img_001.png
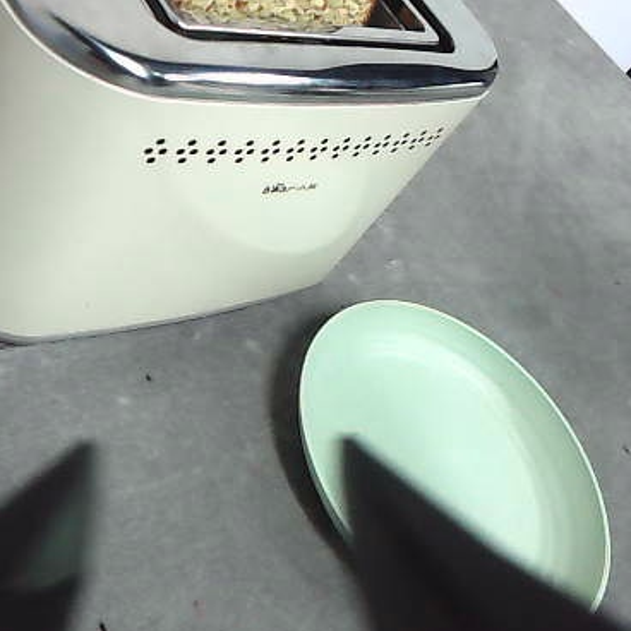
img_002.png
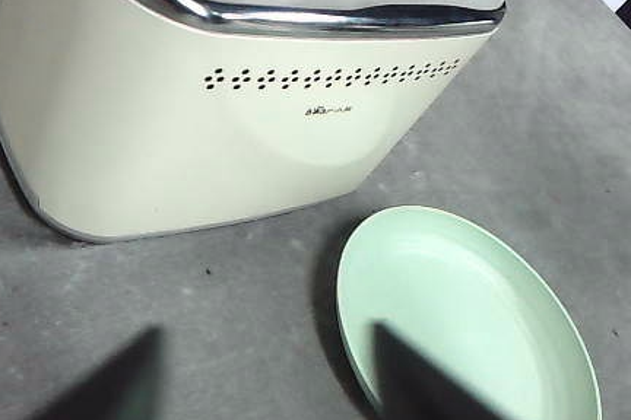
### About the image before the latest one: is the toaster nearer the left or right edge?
Left

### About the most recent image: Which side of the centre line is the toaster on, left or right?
Left

